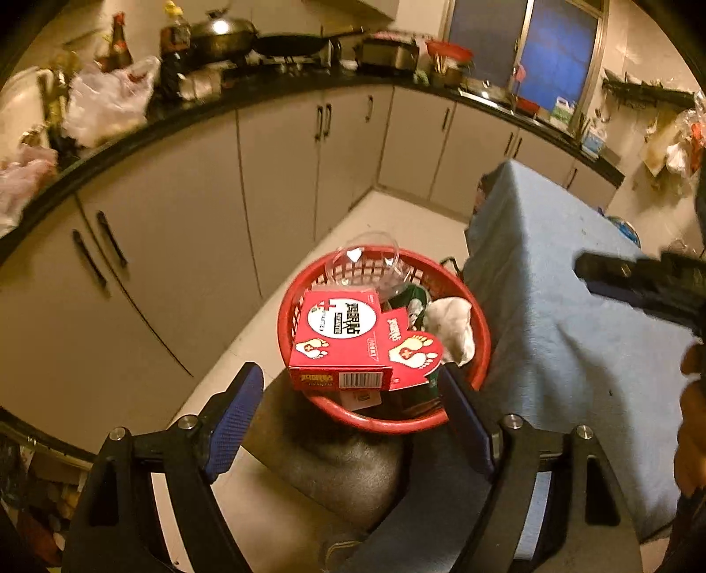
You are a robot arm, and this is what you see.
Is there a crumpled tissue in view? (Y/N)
Y
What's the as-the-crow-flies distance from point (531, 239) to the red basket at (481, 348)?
approx. 15.0 centimetres
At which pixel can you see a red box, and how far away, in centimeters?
(340, 335), 20.1 centimetres
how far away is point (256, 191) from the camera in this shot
approx. 68.9 centimetres
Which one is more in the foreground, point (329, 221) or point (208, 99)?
point (208, 99)
